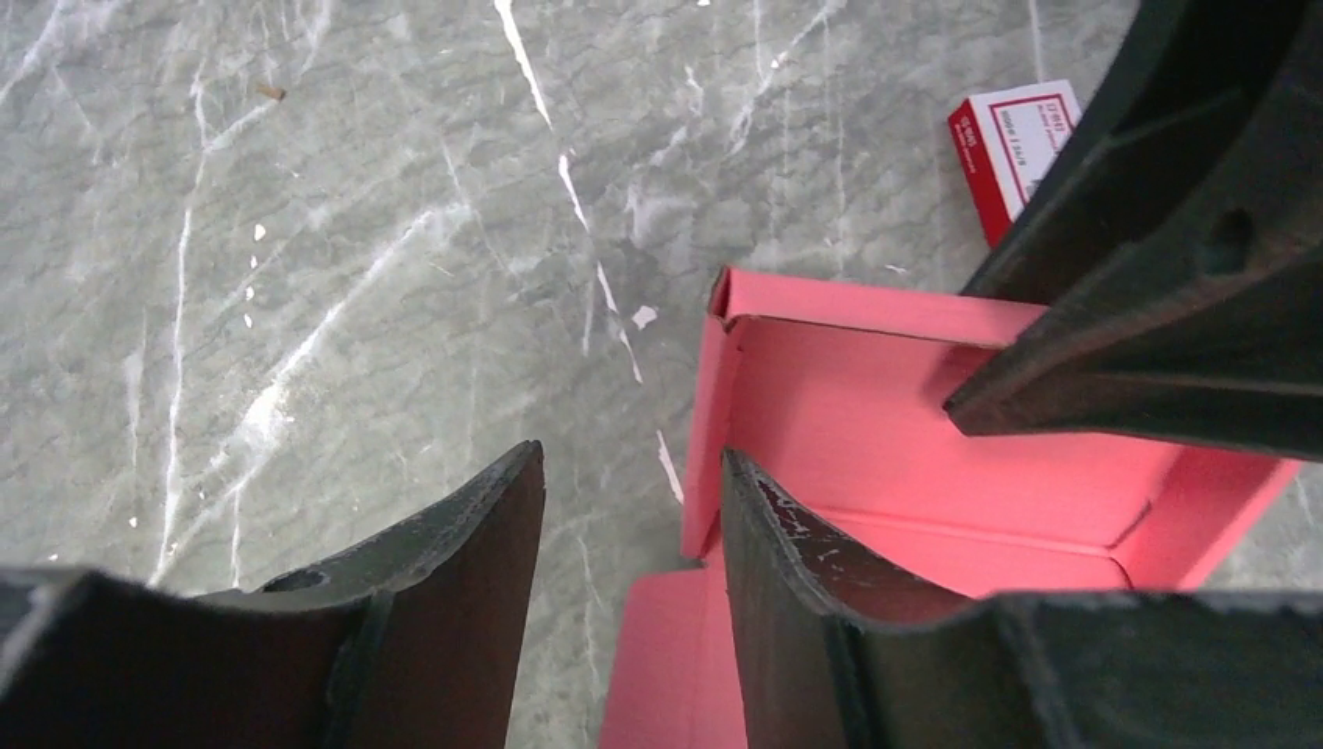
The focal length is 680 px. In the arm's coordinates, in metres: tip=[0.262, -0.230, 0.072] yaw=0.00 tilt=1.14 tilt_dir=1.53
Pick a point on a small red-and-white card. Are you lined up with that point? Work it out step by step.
Small red-and-white card: pixel (1014, 149)
Spot straight below the gripper: (623, 484)
Error right in the picture ≈ 0.126 m
Error up in the picture ≈ 0.110 m
Picture right, in the arm's axes = (cos(yaw), sin(yaw)) = (cos(0.00), sin(0.00)) = (1.000, 0.000)
Picture up, in the arm's axes = (-sin(yaw), cos(yaw)) = (0.000, 1.000)
Move = error right × picture right + error up × picture up = 0.126 × (1.000, 0.000) + 0.110 × (0.000, 1.000) = (0.126, 0.110) m
New position = tip + move = (0.262, -0.230) + (0.126, 0.110) = (0.388, -0.120) m
Distance to move = √(0.126² + 0.110²) = 0.167 m
Lined up (within 0.02 m)? 0.167 ≥ 0.02, so no
